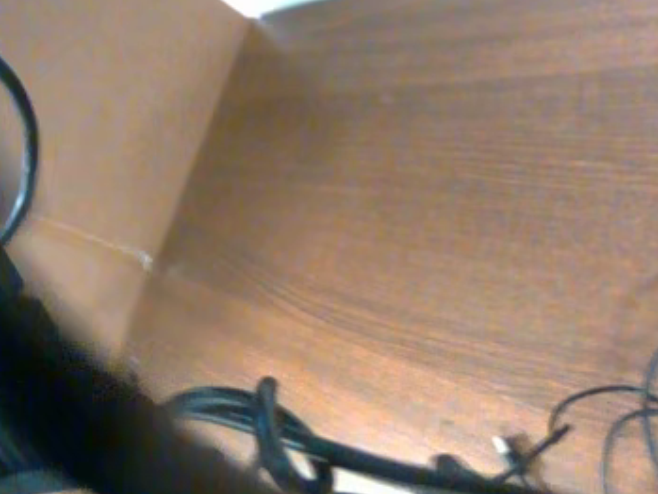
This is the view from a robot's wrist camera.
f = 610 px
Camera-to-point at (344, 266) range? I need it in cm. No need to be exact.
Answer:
63 centimetres
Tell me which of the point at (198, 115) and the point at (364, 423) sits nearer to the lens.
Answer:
the point at (364, 423)
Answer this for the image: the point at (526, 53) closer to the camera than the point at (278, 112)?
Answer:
yes
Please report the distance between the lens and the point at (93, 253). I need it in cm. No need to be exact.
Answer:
86 centimetres
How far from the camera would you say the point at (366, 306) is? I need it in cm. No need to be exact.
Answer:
59 centimetres
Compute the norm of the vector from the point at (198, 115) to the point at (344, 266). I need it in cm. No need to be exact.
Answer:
43 centimetres
